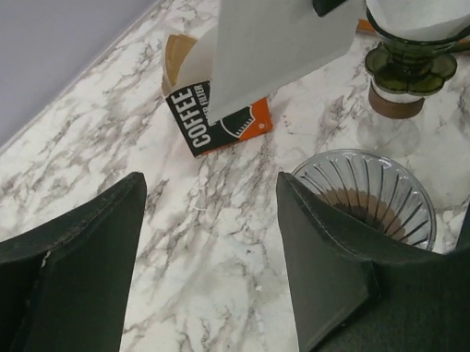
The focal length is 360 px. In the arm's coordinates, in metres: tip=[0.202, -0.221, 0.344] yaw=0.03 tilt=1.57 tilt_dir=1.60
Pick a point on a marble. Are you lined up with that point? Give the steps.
Marble: at (209, 291)
Going straight down, the gripper lands at: (284, 340)
Error right in the image ≈ -0.086 m
Error up in the image ≈ 0.058 m
Image right, in the arm's axes = (cos(yaw), sin(yaw)) = (cos(0.03), sin(0.03)) = (1.000, 0.030)
Image up, in the arm's axes = (-sin(yaw), cos(yaw)) = (-0.030, 1.000)
Move = error right · image right + error up · image up = -0.086 · (1.000, 0.030) + 0.058 · (-0.030, 1.000) = (-0.088, 0.055) m
New position = tip + move = (0.202, -0.221) + (-0.088, 0.055) = (0.114, -0.166) m
Length of the move = √((-0.088)² + 0.055²) = 0.104 m
Lined up (within 0.02 m)? 0.104 ≥ 0.02, so no
